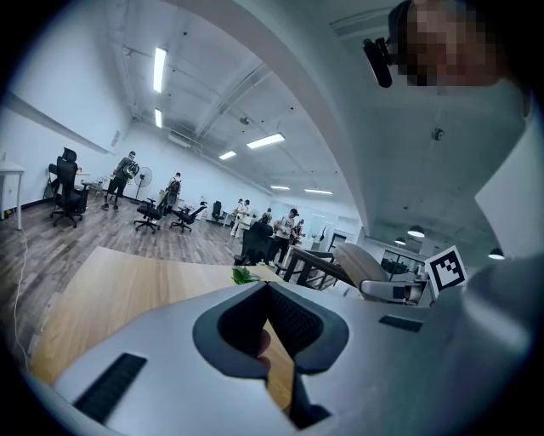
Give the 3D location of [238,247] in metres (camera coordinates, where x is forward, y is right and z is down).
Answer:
(3.939, -1.011, 0.995)

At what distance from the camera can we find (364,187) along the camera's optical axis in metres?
1.96

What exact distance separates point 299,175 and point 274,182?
1549 millimetres

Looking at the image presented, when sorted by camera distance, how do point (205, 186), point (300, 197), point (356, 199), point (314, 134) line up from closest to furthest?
point (356, 199) < point (314, 134) < point (205, 186) < point (300, 197)

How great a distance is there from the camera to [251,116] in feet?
9.72

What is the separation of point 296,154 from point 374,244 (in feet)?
19.45

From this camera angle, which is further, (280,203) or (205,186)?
(280,203)

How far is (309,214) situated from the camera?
5.72m

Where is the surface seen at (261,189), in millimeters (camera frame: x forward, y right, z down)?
(7012, -490, -1492)

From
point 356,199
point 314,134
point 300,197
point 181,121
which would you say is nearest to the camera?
point 356,199

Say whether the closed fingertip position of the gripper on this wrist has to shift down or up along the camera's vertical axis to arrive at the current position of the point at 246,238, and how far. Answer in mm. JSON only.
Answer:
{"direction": "down", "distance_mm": 270}

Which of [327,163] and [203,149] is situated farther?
[203,149]

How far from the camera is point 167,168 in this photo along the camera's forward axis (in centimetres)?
406.4

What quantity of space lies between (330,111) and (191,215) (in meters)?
3.75

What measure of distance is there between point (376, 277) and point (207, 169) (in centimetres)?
630.5

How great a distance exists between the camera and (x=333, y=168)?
4176mm

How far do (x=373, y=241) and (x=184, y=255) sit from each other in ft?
25.68

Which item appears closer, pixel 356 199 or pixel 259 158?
pixel 356 199

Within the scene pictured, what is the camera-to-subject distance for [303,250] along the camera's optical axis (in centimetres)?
109.2

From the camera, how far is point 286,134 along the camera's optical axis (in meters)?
3.34

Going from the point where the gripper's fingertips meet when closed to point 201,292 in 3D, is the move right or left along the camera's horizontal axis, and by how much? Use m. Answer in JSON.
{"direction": "left", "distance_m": 0.330}

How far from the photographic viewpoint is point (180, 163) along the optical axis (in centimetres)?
438.0

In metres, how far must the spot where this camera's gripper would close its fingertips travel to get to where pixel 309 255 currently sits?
1.01

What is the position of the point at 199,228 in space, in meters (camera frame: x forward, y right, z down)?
(4.181, -2.511, 0.442)

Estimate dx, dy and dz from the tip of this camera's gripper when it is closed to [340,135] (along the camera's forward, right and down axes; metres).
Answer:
(0.935, 0.685, -0.847)

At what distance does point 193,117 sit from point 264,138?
2.84m

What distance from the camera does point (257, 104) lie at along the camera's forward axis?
2490 mm
